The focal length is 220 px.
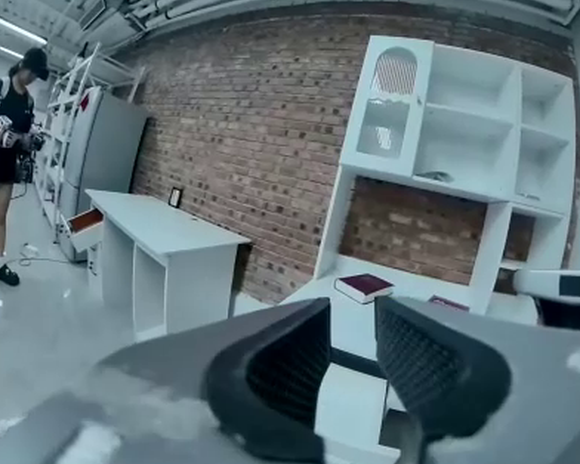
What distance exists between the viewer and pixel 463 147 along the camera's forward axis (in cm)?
77.6

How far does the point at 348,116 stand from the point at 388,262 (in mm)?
829

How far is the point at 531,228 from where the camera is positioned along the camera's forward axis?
2.222ft

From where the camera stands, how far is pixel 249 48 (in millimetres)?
1347

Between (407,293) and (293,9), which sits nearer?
(407,293)

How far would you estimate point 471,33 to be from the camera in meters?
0.668

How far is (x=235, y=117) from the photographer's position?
1424 millimetres

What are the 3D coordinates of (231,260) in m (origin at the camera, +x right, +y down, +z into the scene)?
(-0.332, 0.167, 1.322)

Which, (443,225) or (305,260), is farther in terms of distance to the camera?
(305,260)

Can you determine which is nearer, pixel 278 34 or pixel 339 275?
pixel 339 275

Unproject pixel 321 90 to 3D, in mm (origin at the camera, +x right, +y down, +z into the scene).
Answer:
(158, -828, 1135)

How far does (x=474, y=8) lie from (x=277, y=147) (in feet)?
5.174

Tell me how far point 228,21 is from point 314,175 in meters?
1.660

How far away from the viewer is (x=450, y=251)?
3.048 ft

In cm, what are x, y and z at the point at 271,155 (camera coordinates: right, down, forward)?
(-12.4, -45.6, 132.1)

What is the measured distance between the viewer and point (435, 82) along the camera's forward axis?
2.569 ft

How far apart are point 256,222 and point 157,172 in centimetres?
113.2

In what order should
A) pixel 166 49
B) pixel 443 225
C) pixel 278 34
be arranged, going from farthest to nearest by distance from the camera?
pixel 166 49
pixel 278 34
pixel 443 225

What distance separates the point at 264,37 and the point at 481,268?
1.994m

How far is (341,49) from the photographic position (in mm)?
1049

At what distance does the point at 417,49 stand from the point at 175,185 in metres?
1.855

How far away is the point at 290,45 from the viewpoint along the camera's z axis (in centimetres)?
119.6

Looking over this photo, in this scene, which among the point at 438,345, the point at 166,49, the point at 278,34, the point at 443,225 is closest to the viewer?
the point at 438,345
